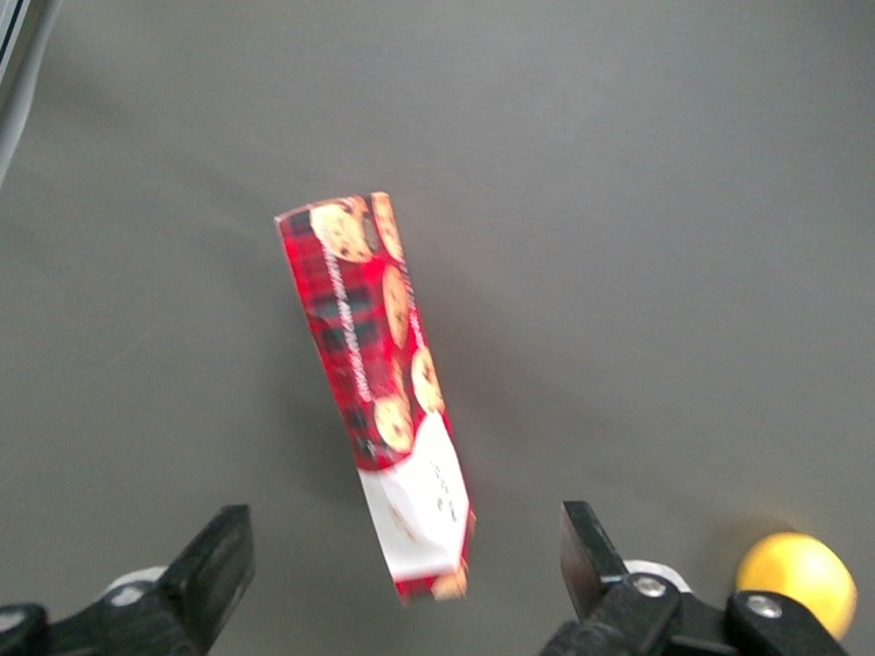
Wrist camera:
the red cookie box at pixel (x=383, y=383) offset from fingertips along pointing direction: 12.9 cm.
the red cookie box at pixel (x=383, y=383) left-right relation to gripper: Left.
